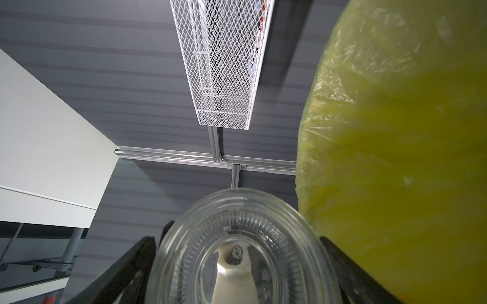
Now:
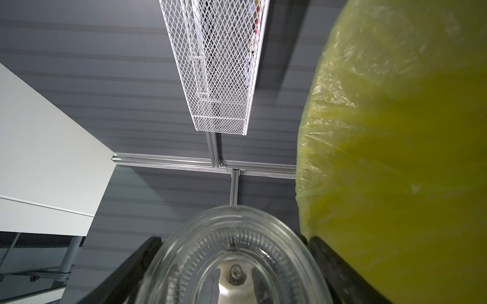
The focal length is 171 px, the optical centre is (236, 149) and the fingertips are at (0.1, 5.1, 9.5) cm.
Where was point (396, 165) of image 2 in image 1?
[391, 159]
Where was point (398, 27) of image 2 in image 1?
[394, 29]
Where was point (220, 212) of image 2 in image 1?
[224, 195]
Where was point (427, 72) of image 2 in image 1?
[421, 71]
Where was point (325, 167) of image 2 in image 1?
[324, 160]
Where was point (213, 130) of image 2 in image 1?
[216, 124]
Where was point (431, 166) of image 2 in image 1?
[424, 160]
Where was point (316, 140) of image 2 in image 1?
[316, 134]
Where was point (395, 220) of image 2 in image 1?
[388, 210]
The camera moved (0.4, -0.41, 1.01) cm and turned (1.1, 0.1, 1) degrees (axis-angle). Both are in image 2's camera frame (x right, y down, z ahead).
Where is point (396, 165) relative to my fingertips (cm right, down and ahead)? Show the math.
Match in image 1: (391, 159)
Lens distortion: small
With the camera's turn undone = (391, 159) rotated by (-1.1, -0.1, -1) degrees = (391, 160)
Shift in x = 391 − 396 = -5 px, too small to triangulate
Depth ≈ 16.3 cm
Right of the camera ≈ 15.4 cm
Down from the camera ≈ 1.4 cm
From the fingertips = (right, down, depth) − fingertips = (15.4, 1.4, 16.3) − (0.1, 5.1, 9.5) = (15.3, -3.7, 6.8) cm
Would the fingertips close on that exact spot? no
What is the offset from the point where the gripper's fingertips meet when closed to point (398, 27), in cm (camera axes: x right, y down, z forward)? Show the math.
Match in image 1: (394, 29)
Lens distortion: small
With the camera's turn undone = (394, 29) rotated by (-1.1, -0.1, -1) degrees = (389, 31)
Shift in x = 389 − 398 = -9 px, too small to triangulate
Depth ≈ 11.8 cm
Right of the camera ≈ 11.3 cm
Down from the camera ≈ -7.8 cm
From the fingertips = (right, down, depth) − fingertips = (11.3, -7.8, 11.8) − (0.1, 5.1, 9.5) = (11.2, -12.9, 2.3) cm
Would the fingertips close on that exact spot? no
